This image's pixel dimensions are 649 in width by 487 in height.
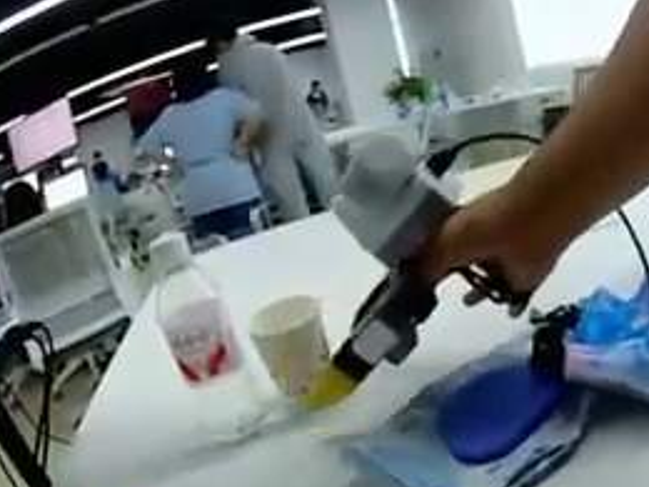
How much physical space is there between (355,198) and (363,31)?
5.965 meters

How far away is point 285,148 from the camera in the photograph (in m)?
2.803

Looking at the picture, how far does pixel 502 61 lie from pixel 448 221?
16.149 ft

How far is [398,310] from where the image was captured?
345mm

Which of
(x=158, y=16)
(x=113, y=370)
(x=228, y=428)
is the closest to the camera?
(x=228, y=428)

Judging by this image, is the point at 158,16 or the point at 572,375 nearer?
the point at 572,375

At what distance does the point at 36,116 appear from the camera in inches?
123.21

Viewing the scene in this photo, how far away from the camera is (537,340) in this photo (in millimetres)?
387

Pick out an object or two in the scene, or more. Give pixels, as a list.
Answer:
- blue-white packet [625,338]

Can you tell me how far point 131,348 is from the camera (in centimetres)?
74.3

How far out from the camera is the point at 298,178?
9.396 ft

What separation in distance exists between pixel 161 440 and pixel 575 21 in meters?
4.140

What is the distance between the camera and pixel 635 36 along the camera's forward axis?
21.7cm

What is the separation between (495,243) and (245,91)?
2.629 meters

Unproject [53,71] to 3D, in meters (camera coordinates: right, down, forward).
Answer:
(-3.384, -2.125, 5.658)

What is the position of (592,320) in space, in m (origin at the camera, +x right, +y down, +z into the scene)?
(0.206, 0.058, 0.369)

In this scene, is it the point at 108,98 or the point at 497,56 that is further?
the point at 108,98

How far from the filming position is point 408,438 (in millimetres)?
351
